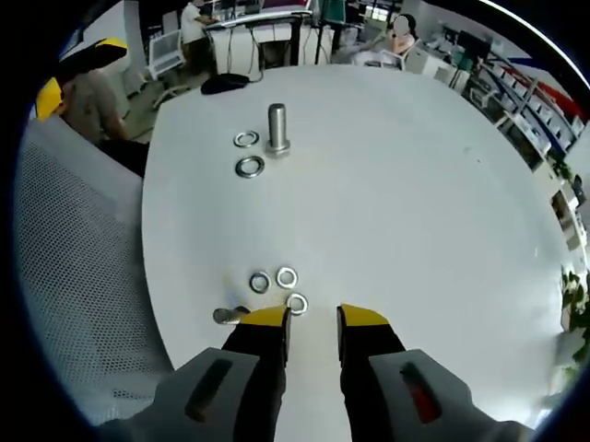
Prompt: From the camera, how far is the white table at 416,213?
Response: 20.5 cm

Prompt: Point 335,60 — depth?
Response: 165.0 cm

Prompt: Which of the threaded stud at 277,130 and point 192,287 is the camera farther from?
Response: the threaded stud at 277,130

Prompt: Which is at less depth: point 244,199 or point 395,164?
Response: point 244,199

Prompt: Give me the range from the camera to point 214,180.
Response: 20.6 cm

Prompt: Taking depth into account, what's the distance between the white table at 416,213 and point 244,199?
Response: 19.4 cm

